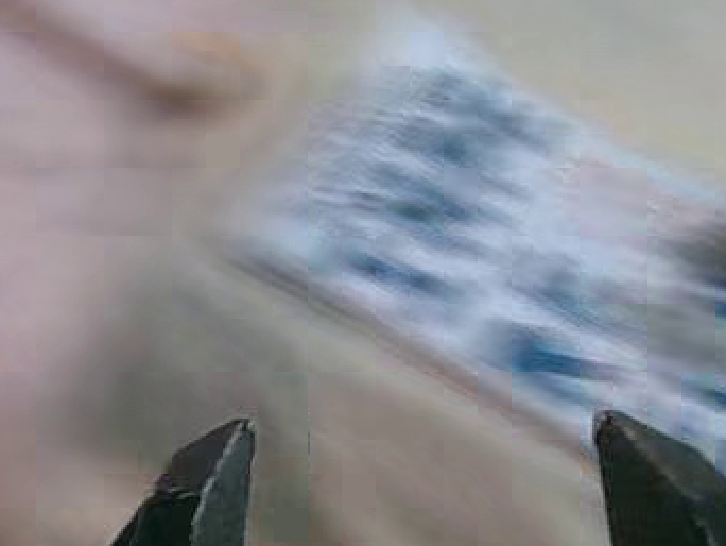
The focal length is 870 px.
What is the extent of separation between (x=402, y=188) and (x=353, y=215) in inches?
0.95

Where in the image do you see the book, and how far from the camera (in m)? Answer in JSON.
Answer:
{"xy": [542, 277], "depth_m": 0.305}

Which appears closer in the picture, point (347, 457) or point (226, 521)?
point (226, 521)

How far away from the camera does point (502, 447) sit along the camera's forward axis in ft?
0.907

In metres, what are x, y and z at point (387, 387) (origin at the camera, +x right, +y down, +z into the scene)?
(0.007, 0.037, 0.275)

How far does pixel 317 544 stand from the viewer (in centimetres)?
29.3

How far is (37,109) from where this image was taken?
173mm

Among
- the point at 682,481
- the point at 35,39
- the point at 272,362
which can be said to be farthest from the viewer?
the point at 272,362

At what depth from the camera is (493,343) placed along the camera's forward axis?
11.10 inches

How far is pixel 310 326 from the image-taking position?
274 mm

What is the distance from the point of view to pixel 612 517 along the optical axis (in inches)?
4.13

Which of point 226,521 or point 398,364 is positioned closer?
point 226,521

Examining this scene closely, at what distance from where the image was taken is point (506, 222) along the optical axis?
12.38 inches

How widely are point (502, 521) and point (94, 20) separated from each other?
0.194 metres

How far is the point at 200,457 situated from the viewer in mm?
99

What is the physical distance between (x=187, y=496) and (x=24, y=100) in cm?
11.2

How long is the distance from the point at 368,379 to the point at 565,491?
0.073 m

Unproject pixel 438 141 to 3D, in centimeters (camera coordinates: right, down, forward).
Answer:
(2.7, -4.8, 32.8)
